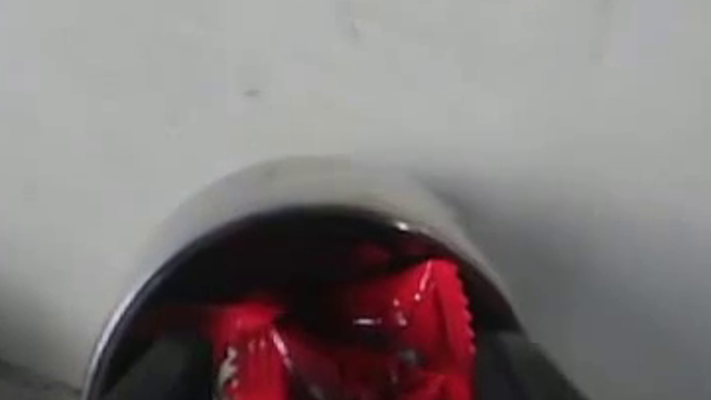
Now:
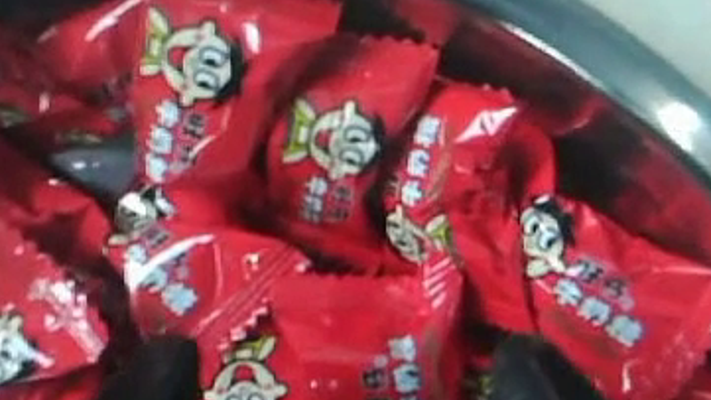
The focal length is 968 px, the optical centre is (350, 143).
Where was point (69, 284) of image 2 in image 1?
out of view
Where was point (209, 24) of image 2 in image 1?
out of view
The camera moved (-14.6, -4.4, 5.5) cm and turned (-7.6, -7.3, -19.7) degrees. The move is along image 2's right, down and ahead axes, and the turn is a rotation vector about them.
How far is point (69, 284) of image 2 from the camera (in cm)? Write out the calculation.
In image 1: out of view, so can't triangulate
Depth by eye: about 15.0 cm
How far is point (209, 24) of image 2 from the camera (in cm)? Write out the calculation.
In image 1: out of view, so can't triangulate
Depth by eye: about 14.2 cm
